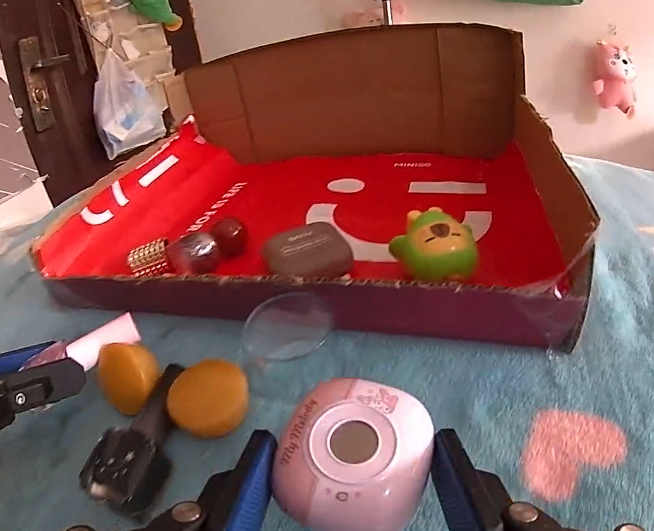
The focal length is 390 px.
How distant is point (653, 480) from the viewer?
0.298 feet

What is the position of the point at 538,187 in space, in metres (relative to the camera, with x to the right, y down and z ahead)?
(0.136, -0.057, 0.225)

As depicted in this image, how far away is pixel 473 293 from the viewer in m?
0.139

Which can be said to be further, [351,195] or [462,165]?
[462,165]

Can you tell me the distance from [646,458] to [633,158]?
1375mm

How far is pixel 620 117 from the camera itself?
946mm

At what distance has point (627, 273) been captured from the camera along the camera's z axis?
193 millimetres

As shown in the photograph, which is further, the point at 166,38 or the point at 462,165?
the point at 166,38

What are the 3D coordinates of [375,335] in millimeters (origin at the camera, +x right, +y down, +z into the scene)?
(23, 34, 185)

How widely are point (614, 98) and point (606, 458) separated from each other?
1.242 m

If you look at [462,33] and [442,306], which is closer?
[442,306]

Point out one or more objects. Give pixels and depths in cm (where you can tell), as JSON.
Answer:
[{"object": "cardboard box", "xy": [395, 318], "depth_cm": 16.8}, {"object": "gold studded cylinder", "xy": [149, 258], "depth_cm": 25.4}, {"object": "glittery bottle", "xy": [200, 251], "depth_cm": 24.2}, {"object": "grey case", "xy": [306, 248], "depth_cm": 22.3}, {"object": "dark nail polish bottle", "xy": [130, 458], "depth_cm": 12.6}, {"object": "clear disc", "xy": [287, 321]}]

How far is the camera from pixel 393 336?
18.2 centimetres

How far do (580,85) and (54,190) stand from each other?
4.945ft

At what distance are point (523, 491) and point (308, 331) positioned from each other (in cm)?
10.3

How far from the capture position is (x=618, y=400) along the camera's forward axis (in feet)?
0.411

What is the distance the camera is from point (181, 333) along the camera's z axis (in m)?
0.213

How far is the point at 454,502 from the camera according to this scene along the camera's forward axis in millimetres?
81
